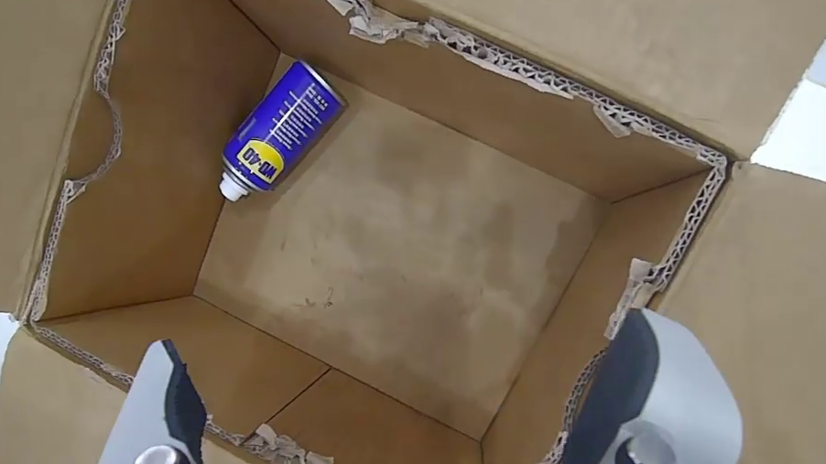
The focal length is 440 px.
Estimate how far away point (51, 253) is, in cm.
24.4
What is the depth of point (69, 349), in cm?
25.2
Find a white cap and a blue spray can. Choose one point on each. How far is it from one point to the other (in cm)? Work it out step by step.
White cap: pixel (233, 190), depth ≈ 35.7 cm
Blue spray can: pixel (298, 106), depth ≈ 32.7 cm
Offset in the image plane ≈ 8.4 cm
Depth offset = 35.7 − 32.7 = 3.0 cm
Distance = √(offset in the image plane² + depth offset²) = √(8.4² + 3.0²) = 8.9 cm
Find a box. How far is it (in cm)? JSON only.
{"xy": [562, 29], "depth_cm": 18.5}
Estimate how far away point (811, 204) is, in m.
0.168
